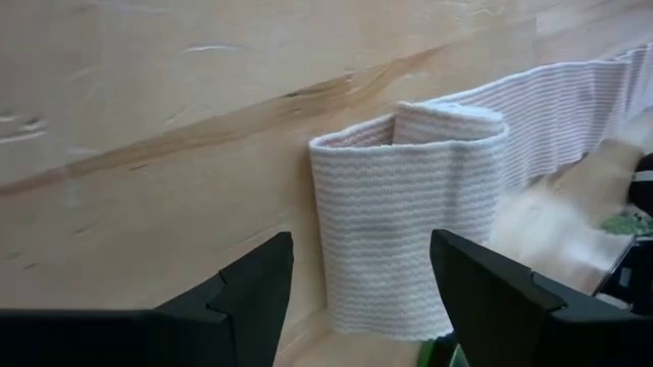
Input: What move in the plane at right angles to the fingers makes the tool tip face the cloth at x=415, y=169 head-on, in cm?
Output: 2.1 centimetres to the right, 2.0 centimetres up
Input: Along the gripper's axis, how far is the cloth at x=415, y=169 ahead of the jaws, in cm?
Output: 1.8 centimetres
